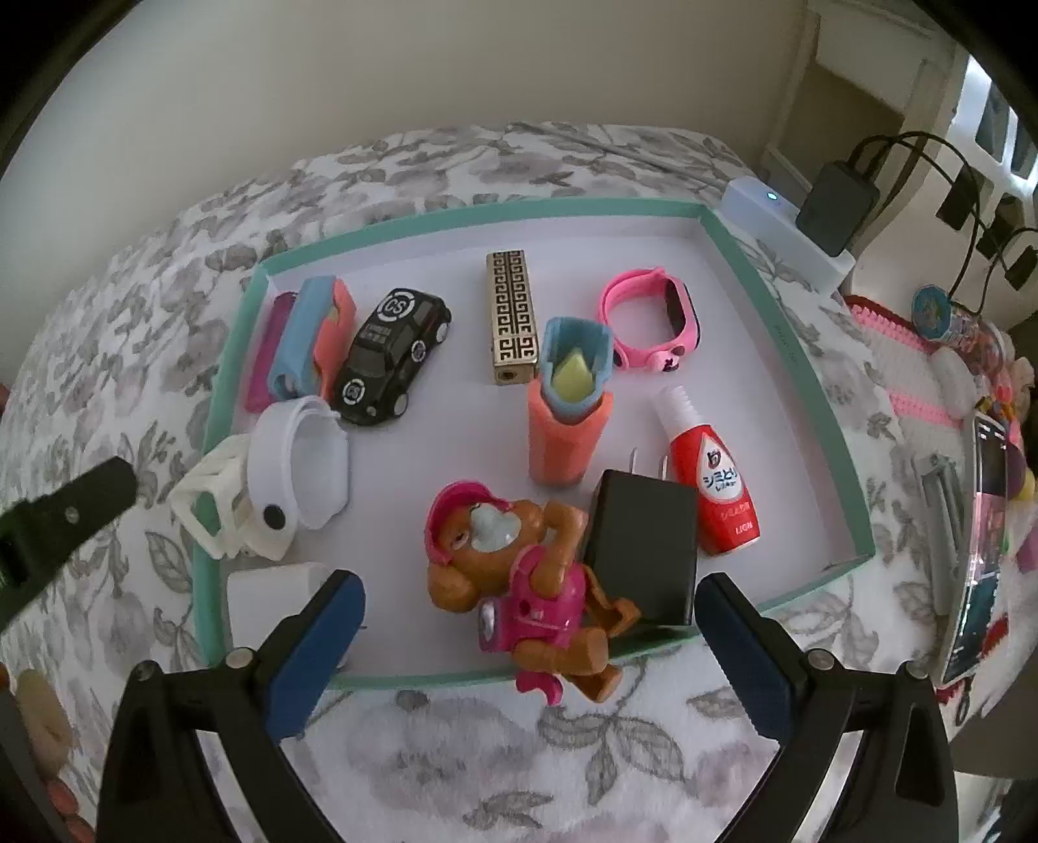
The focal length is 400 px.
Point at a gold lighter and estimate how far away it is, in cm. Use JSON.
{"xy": [513, 312], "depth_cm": 18.1}
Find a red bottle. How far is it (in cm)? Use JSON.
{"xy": [714, 487], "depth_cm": 14.4}
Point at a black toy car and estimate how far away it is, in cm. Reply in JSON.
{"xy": [388, 356], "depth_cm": 16.2}
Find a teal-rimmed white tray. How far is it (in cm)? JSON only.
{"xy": [454, 218], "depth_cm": 20.1}
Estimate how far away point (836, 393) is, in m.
0.187
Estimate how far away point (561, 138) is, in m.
0.293
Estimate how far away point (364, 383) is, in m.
0.163
